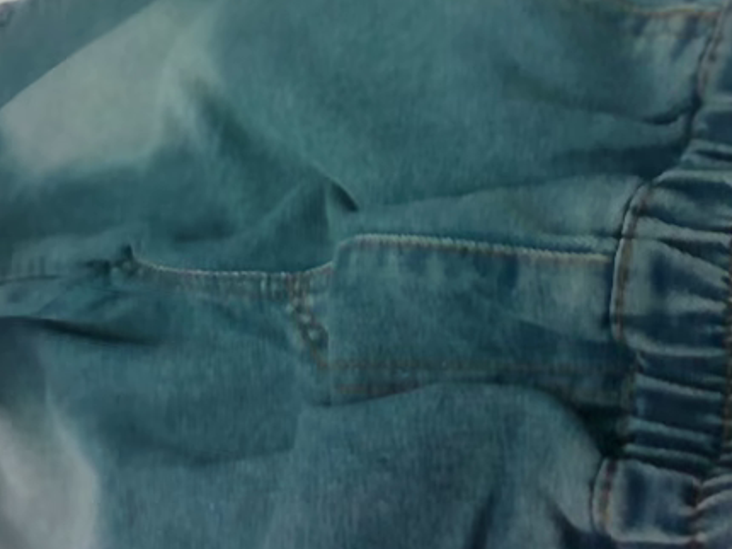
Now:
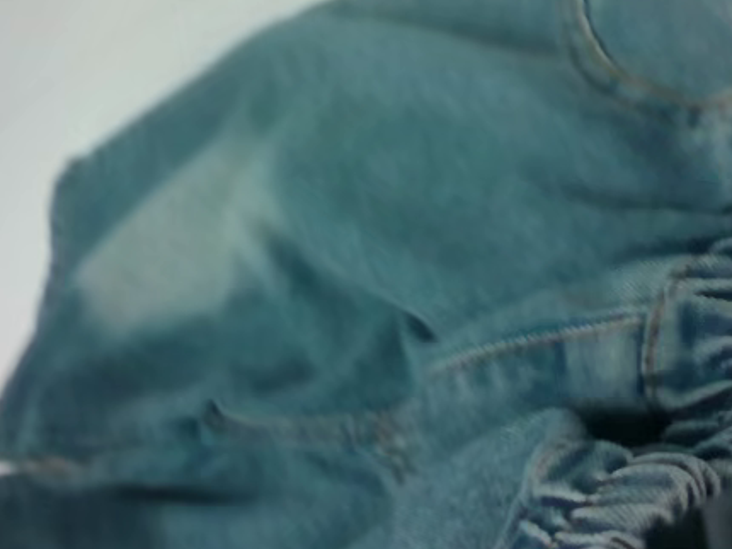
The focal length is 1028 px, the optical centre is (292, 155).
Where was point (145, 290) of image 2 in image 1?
[68, 137]
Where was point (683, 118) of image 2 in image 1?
[629, 24]
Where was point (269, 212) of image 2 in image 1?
[207, 72]
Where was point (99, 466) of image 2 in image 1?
[3, 299]
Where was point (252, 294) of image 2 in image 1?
[180, 150]
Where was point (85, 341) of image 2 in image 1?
[0, 180]
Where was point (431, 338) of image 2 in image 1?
[355, 208]
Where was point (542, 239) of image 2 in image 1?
[476, 122]
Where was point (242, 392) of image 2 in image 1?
[158, 241]
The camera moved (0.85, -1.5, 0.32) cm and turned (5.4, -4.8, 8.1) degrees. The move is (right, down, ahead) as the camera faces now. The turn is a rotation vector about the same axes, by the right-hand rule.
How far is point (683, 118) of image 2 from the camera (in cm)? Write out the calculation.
Same point in image 1: (629, 24)
Lens distortion: small
With the camera's turn undone = (629, 24) rotated by (-5.4, 4.8, -8.1) degrees = (707, 66)
Disparity in y = 66 - 118 = -52 px
Pixels from centre = 66 - 155 = -89 px
Depth = (focal length * move down - pixels from centre * move ahead) / disparity = (1028 * (-1.5) - (-89) * 0.32) / (-52) = (-1542 - (-28.48)) / (-52) = -1513.52 / (-52) = 29.1 cm
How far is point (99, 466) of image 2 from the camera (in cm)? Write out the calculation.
Same point in image 1: (3, 299)
Lens distortion: small
With the camera's turn undone = (3, 299) rotated by (-5.4, 4.8, -8.1) degrees = (119, 429)
Disparity in y = 429 - 466 = -37 px
Pixels from centre = 429 - 155 = 274 px
Depth = (focal length * move down - pixels from centre * move ahead) / disparity = (1028 * (-1.5) - 274 * 0.32) / (-37) = (-1542 - 87.68) / (-37) = -1629.68 / (-37) = 44.0 cm
